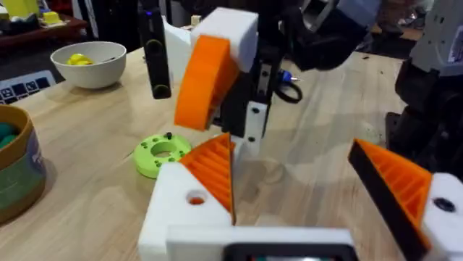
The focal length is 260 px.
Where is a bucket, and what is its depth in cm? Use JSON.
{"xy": [14, 167], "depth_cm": 29.7}
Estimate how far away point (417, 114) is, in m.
0.407
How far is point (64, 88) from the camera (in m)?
0.602
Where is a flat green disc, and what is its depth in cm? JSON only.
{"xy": [163, 154], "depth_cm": 42.5}
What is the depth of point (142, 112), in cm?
52.9
